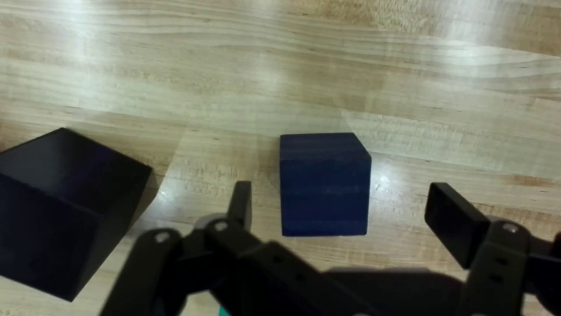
From the camera, how far is the dark blue cube located at (x=324, y=188)?
18.0 centimeters

What's the z-distance of the point at (x=381, y=12) from the camera?
19.5 centimeters

which one is more distant the point at (x=147, y=298) or the point at (x=352, y=205)
The point at (x=352, y=205)

